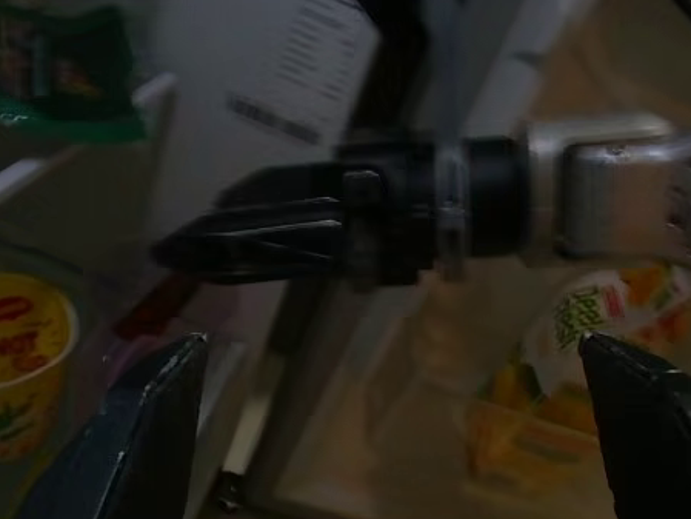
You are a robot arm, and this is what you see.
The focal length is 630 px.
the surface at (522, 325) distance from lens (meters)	0.443
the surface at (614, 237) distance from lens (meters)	0.243
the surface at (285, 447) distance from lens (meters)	0.623
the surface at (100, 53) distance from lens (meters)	0.383
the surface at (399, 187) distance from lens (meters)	0.245
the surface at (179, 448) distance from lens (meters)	0.091
